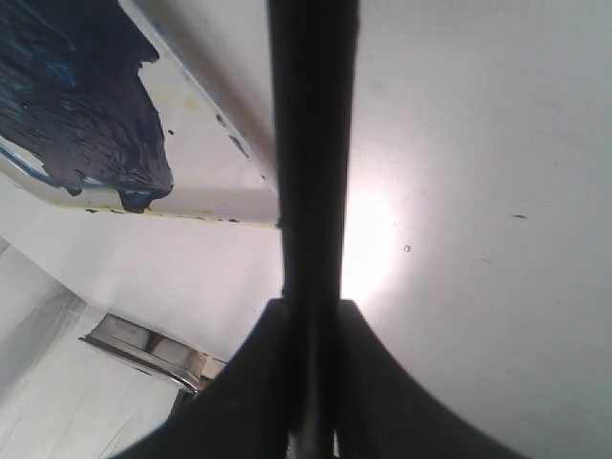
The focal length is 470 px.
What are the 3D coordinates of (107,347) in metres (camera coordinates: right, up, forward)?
(-0.364, -0.257, 0.873)

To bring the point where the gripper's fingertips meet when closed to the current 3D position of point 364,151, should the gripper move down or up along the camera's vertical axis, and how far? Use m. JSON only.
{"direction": "up", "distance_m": 0.053}

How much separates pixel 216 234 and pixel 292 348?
9.10 inches

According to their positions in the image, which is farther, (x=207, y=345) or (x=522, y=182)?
(x=207, y=345)

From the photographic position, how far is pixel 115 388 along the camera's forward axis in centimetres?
126.3

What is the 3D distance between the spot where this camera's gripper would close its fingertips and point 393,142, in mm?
77

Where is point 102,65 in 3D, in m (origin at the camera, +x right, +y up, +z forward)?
(-0.083, 0.058, 0.193)

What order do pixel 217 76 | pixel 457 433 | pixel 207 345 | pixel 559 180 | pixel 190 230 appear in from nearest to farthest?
pixel 457 433 → pixel 559 180 → pixel 217 76 → pixel 190 230 → pixel 207 345

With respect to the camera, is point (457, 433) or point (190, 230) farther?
point (190, 230)

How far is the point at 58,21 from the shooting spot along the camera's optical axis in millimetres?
180

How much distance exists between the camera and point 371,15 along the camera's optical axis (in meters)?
0.127

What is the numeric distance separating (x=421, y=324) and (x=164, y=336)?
0.677 m

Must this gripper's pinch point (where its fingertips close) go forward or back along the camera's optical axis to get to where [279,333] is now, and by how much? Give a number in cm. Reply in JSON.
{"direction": "back", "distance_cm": 2.9}

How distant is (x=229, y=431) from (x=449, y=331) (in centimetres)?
25.0

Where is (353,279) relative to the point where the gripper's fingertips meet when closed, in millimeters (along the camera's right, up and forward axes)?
(27, -11, 164)

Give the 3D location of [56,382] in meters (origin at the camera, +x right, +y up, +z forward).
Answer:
(-0.528, -0.371, 1.010)

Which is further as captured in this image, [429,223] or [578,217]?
[429,223]

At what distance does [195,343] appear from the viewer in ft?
2.549

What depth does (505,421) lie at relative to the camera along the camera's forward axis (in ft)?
1.319

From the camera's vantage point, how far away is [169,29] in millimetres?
154

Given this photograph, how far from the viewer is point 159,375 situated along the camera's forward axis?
2.861 feet

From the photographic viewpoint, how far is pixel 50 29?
0.186 m

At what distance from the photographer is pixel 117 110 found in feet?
0.718

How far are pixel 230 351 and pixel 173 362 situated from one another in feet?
0.694

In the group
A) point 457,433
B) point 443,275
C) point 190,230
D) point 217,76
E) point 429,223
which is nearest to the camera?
point 457,433

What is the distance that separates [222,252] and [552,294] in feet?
0.701

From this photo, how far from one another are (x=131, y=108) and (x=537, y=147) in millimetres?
166
